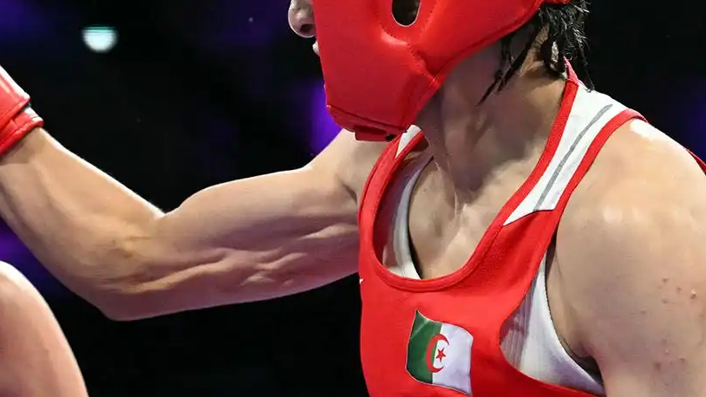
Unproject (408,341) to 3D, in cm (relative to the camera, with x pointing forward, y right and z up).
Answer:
(161, 5, -14)

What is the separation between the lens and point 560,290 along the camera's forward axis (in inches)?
60.5

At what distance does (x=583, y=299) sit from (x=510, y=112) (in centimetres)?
24

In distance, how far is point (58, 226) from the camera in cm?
198

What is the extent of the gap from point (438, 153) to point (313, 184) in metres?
0.27

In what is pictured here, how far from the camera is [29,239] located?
2.01 m

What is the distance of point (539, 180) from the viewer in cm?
158

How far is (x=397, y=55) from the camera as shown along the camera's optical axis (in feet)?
5.24

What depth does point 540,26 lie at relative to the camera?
1665mm

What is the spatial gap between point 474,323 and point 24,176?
69 centimetres

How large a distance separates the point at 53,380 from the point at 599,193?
0.87m

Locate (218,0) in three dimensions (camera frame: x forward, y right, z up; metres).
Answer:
(3.93, -0.33, 0.48)

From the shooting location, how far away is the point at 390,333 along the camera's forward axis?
5.36 feet

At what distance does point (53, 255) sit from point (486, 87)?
0.63 m

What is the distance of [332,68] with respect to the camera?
1.64 metres

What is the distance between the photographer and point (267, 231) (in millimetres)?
1967

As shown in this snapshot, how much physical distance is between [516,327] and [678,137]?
7.83ft

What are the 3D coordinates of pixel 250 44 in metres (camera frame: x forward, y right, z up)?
(3.94, -0.25, 0.37)
